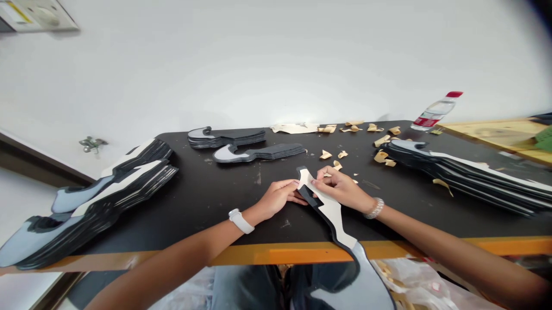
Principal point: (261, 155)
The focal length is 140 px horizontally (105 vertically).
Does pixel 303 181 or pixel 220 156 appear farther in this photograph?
pixel 220 156

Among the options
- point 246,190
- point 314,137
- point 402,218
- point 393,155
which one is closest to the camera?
point 402,218

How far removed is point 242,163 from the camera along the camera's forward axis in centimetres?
44.3

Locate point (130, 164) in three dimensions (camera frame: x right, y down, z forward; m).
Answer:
(-0.359, 0.033, 0.375)

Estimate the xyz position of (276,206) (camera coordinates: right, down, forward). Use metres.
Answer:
(0.026, 0.124, 0.251)

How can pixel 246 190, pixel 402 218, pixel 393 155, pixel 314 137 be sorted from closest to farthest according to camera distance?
pixel 402 218, pixel 246 190, pixel 393 155, pixel 314 137

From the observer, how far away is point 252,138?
53.7 centimetres

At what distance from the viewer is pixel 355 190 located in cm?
25.3

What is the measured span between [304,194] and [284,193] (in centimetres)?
5.7

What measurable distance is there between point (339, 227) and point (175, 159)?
567mm

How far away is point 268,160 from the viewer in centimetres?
44.6

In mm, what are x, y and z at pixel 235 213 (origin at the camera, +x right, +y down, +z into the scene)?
(-47, 135, 240)

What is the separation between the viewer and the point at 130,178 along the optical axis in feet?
1.07

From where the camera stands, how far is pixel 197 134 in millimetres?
541

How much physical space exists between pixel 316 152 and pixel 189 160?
44.4cm

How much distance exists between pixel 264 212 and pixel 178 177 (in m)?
0.31

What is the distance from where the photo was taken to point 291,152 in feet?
1.53

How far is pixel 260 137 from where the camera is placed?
0.55 meters

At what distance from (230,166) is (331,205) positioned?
0.30 m

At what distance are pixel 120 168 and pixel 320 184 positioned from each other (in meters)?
0.49

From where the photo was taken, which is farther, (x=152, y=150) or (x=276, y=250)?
(x=152, y=150)

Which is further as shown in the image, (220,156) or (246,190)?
(220,156)

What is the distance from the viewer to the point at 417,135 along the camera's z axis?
1.980 ft
